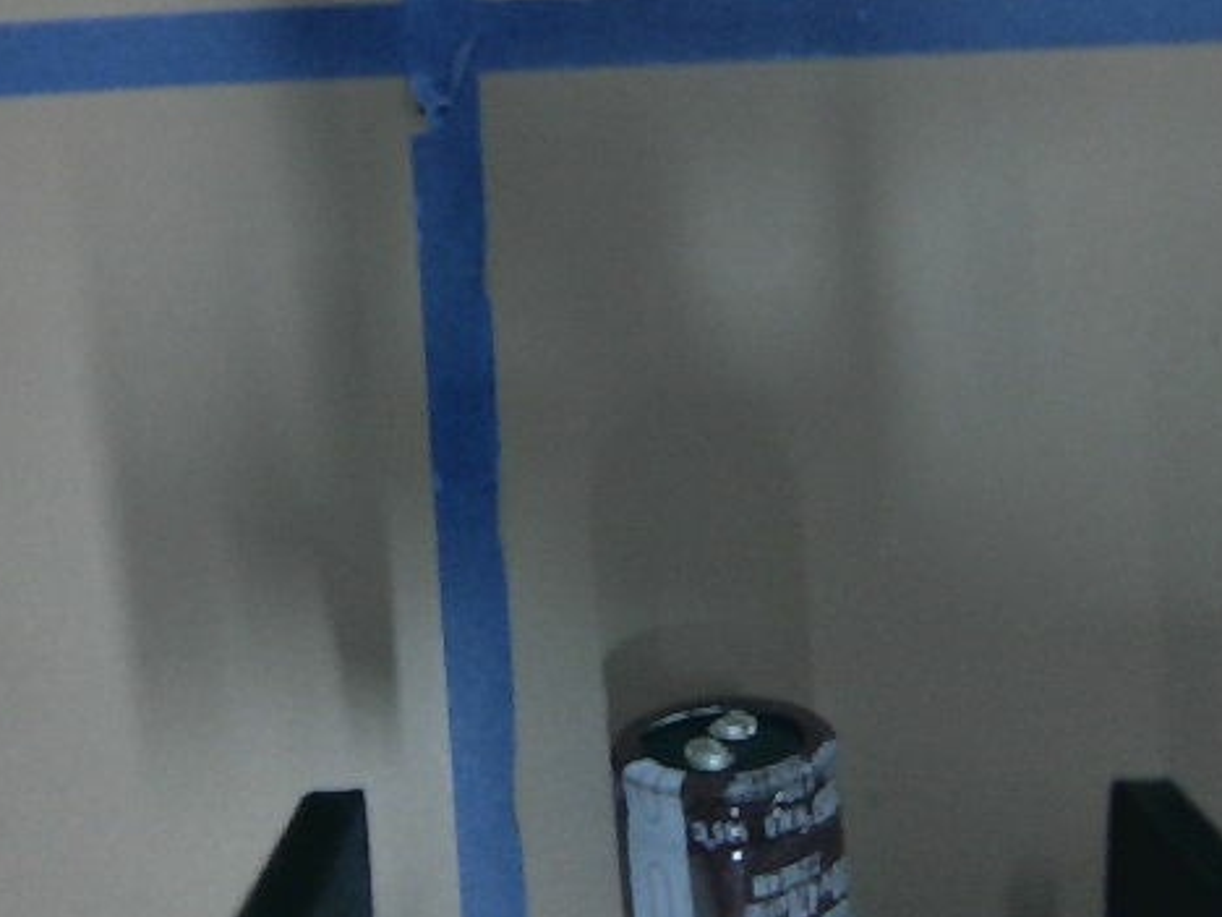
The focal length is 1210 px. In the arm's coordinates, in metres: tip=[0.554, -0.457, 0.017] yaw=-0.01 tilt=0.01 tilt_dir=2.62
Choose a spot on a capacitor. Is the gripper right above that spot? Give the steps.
Capacitor: pixel (732, 858)
Going straight down, the gripper lands at: (727, 811)
Gap right in the image ≈ 0.000 m
Gap up in the image ≈ -0.001 m
Image right, in the arm's axes = (cos(yaw), sin(yaw)) = (cos(-0.01), sin(-0.01)) = (1.000, -0.010)
Image up, in the arm's axes = (-sin(yaw), cos(yaw)) = (0.010, 1.000)
Move = gap right · image right + gap up · image up = 0.000 · (1.000, -0.010) + (-0.001) · (0.010, 1.000) = (0.000, -0.001) m
Goal = tip + move = (0.554, -0.457) + (0.000, -0.001) = (0.554, -0.458) m
Length of the move = √(0.000² + (-0.001)²) = 0.001 m
Lined up (within 0.02 m)? 0.001 < 0.02, so yes
